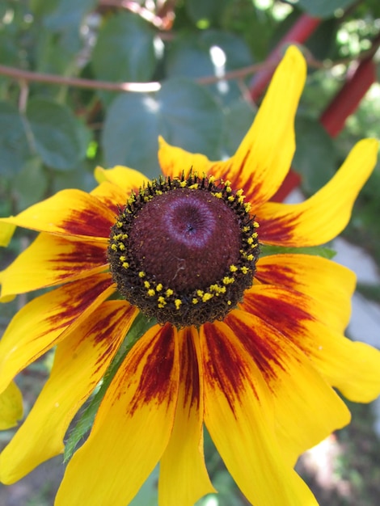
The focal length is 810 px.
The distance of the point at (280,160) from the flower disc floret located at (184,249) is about 3 centimetres.
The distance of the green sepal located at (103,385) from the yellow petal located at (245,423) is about 2 centimetres.
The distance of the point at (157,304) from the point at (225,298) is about 1 centimetre.
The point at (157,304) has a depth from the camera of 12 centimetres.
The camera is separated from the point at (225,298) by 12 centimetres.
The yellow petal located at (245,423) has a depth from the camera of 12 centimetres.
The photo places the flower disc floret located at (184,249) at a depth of 12 centimetres.
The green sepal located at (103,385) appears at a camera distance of 12 centimetres.
